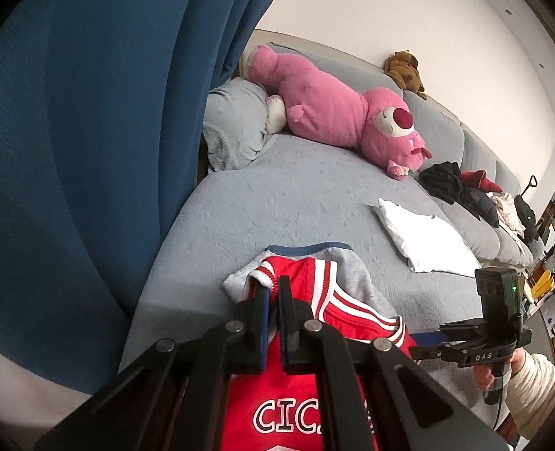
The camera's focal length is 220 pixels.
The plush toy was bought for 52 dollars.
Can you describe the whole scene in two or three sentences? Black gripper jaws reach toward a red garment with white stripes and lettering, which lies with a grey garment on a grey cushioned surface. A large pink plush toy and a smaller brown one sit behind, along with white and dark cloth items. Blue fabric hangs on the left, and a hand on the right holds another black gripper device.
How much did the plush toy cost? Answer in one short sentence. The plush toy cost 52 dollars.
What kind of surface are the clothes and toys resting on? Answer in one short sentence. They are resting on grey upholstered furniture that looks like a sofa.
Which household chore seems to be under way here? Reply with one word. Tidying
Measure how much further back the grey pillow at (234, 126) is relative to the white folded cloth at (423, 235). 0.097m
